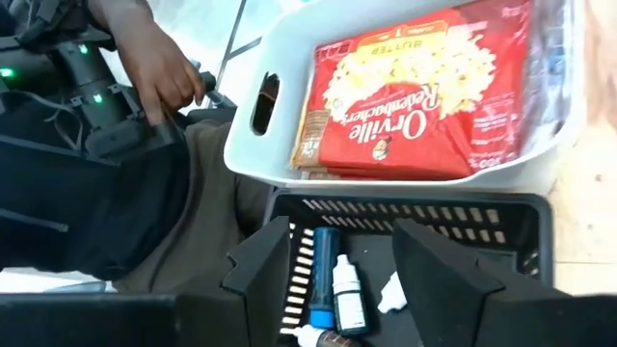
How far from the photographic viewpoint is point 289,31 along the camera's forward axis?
253 millimetres

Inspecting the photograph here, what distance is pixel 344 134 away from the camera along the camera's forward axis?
8.61 inches

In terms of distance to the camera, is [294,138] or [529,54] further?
[294,138]

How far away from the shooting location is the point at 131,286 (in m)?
0.56

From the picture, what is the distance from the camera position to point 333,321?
202 millimetres

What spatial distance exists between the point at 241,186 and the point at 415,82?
511mm

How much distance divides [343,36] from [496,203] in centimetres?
17.2

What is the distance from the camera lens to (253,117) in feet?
0.81

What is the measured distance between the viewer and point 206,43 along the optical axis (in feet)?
7.32

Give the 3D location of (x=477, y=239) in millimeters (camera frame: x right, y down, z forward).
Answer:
(93, 36, 171)

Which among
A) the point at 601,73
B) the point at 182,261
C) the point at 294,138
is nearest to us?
the point at 601,73

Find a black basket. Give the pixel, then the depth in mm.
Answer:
(522, 226), 141 mm

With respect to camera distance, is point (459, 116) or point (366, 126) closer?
point (459, 116)

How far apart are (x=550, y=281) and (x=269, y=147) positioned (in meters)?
0.19

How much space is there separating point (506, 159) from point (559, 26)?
62mm

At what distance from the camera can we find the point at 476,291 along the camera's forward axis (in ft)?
0.20

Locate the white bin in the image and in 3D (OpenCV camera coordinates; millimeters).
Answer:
(288, 58), at (-18, -99, 264)

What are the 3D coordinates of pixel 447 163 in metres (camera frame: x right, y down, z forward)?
(0.074, -0.006, 0.166)

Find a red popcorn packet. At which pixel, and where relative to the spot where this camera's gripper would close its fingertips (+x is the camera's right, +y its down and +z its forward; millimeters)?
[415, 96], offset (52, -65, 77)

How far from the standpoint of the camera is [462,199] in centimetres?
14.2
